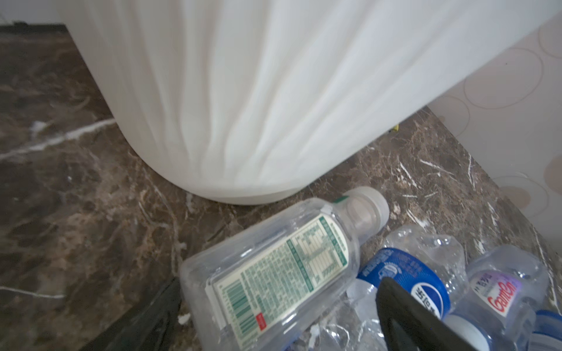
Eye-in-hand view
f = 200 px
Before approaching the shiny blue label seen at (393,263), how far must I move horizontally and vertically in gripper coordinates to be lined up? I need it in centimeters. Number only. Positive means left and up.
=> [-8.7, -3.3]
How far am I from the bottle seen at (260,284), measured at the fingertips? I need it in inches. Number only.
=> 0.3
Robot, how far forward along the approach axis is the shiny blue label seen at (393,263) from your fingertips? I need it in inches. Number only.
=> 1.6
